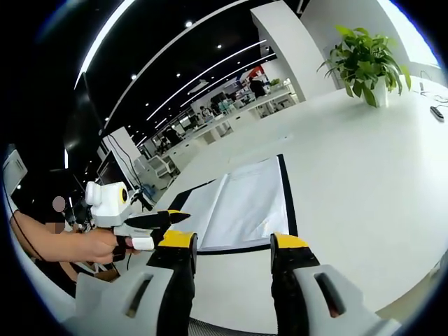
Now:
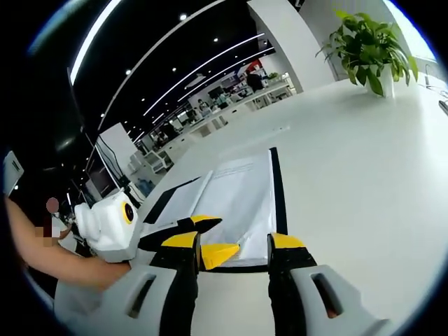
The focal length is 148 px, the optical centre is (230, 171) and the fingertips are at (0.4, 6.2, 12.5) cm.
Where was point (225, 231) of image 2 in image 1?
[241, 229]
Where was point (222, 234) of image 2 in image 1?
[239, 232]
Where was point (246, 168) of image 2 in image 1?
[257, 172]
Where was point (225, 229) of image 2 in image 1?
[241, 227]
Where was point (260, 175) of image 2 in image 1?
[270, 178]
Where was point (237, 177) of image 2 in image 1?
[250, 180]
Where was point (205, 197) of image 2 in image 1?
[223, 197]
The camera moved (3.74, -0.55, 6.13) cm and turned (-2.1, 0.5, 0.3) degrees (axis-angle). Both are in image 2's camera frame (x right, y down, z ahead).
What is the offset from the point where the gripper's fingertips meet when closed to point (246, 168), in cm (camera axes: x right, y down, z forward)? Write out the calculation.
Same point in image 1: (257, 172)
Lens distortion: too large to triangulate
Estimated depth: about 36.4 cm
Right of the camera = (x - centre x) * depth / focal length = (246 - 230) * 36.4 / 148 = 3.9 cm
Down from the camera = (y - centre y) * depth / focal length = (168 - 171) * 36.4 / 148 = -0.7 cm
Offset = (right, down, depth) - fingertips = (3.9, -0.7, 36.4) - (0.4, 6.2, 12.5) = (3.5, -6.9, 23.9) cm
Between the fingers? no
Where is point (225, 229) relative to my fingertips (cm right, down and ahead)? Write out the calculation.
Same point in image 1: (241, 227)
Lens distortion: too large to triangulate
Estimated depth: about 22.7 cm
Right of the camera: about -0.8 cm
Down from the camera: about 9.4 cm
Offset = (right, down, depth) - fingertips = (-0.8, 9.4, 22.7) - (0.4, 6.2, 12.5) = (-1.2, 3.2, 10.2) cm
Between the fingers? no
